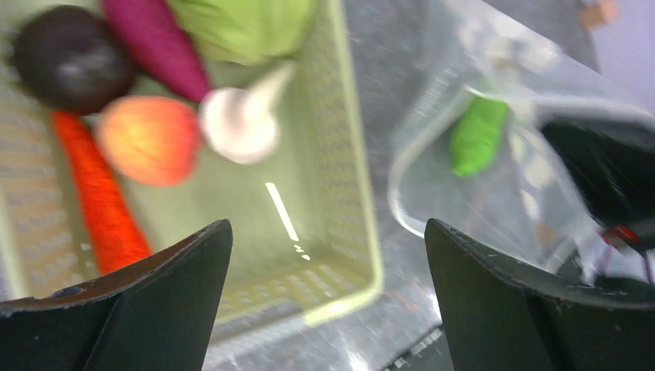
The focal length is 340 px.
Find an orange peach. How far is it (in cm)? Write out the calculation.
Pixel: (148, 134)
Endpoints: (138, 180), (157, 96)
Span in pixels = sqrt((157 - 138)^2 + (180 - 96)^2) = 86 px
Actual span: about 5.6 cm
Depth = focal length * actual span / span in pixels = 340 * 5.6 / 86 = 22.1 cm
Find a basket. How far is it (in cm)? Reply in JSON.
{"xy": [306, 267], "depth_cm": 30.2}
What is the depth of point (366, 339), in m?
0.346
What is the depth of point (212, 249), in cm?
12.2
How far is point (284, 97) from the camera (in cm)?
29.9
